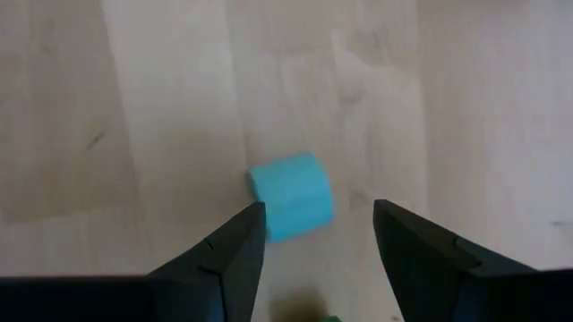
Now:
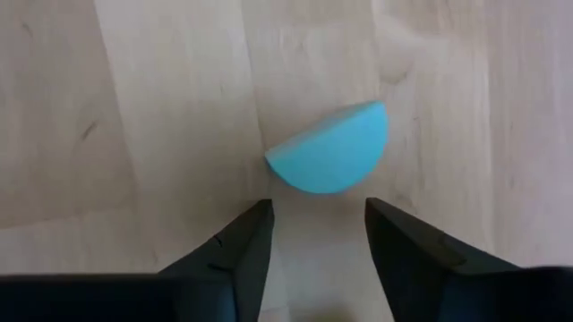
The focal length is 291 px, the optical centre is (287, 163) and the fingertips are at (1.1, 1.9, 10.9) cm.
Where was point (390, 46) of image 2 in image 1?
[347, 73]
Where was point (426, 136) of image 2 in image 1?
[375, 145]
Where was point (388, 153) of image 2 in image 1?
[346, 159]
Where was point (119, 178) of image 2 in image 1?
[123, 181]
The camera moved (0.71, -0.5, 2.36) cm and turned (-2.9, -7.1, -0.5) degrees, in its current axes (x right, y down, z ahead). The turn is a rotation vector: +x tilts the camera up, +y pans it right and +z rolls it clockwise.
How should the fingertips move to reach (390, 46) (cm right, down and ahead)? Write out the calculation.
Match in image 1: (347, 73)
Lens distortion: small
Without the rotation = (347, 73) rotated by (2.9, 7.1, 0.5) degrees = (388, 54)
Shift in y = 54 - 46 = 8 px, too small to triangulate
Estimated depth ≈ 11.0 cm
Right of the camera = (x - centre x) × depth / focal length = (390 - 287) × 11.0 / 291 = 3.9 cm
Down from the camera = (y - centre y) × depth / focal length = (46 - 163) × 11.0 / 291 = -4.4 cm
From the fingertips = (right, down, depth) - fingertips = (3.9, -4.4, 11.0) - (1.1, 1.9, 10.9) = (2.8, -6.3, 0.1) cm
If I closed now, would that point be between the fingertips? no
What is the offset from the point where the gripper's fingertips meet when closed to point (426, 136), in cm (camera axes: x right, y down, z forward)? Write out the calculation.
Match in image 1: (375, 145)
Lens distortion: small
Without the rotation = (375, 145) rotated by (2.9, 7.1, 0.5) degrees = (417, 130)
Shift in x = 417 - 426 = -9 px, too small to triangulate
Estimated depth ≈ 11.7 cm
Right of the camera = (x - centre x) × depth / focal length = (426 - 287) × 11.7 / 291 = 5.6 cm
Down from the camera = (y - centre y) × depth / focal length = (136 - 163) × 11.7 / 291 = -1.1 cm
From the fingertips = (right, down, depth) - fingertips = (5.6, -1.1, 11.7) - (1.1, 1.9, 10.9) = (4.5, -3.0, 0.8) cm
If I closed now, would that point be between the fingertips? no
